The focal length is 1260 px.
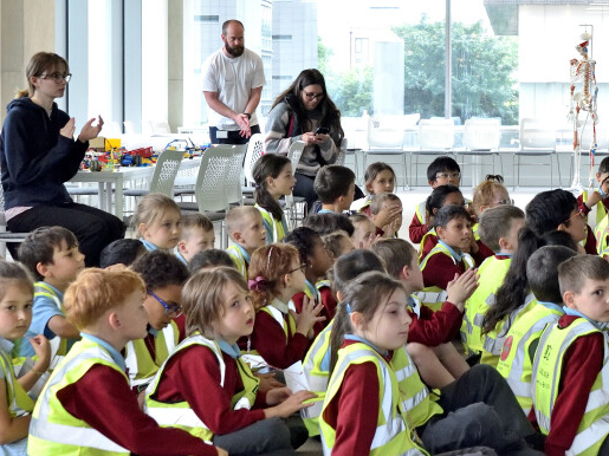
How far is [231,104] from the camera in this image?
32.4 ft

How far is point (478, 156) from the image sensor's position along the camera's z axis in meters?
18.0

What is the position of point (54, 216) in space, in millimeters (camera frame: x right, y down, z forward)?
(-1189, -56, 6069)

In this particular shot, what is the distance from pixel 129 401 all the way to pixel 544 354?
50.3 inches

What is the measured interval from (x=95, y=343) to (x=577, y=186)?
12.7m

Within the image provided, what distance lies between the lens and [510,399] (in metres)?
3.80

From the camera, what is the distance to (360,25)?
19050 mm

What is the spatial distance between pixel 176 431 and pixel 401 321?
68 cm

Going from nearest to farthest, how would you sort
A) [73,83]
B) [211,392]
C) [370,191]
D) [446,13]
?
[211,392] < [370,191] < [73,83] < [446,13]

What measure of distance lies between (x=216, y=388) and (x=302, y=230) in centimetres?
151

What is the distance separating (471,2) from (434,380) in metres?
15.4

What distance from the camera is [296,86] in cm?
840

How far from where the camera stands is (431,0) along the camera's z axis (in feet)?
62.1

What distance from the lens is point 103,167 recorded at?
7.35 meters

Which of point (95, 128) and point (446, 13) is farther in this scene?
point (446, 13)

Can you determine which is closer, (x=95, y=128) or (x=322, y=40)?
(x=95, y=128)

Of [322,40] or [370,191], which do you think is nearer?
[370,191]

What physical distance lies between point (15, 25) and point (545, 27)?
8.72 m

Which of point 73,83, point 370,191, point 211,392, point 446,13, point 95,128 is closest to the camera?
point 211,392

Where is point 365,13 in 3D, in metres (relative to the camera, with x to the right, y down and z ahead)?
(0.94, -3.28, 19.04)

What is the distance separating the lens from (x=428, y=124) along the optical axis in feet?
60.4

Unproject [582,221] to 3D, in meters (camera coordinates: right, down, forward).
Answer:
(1.18, -0.03, 5.28)

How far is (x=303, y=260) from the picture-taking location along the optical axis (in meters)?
4.78
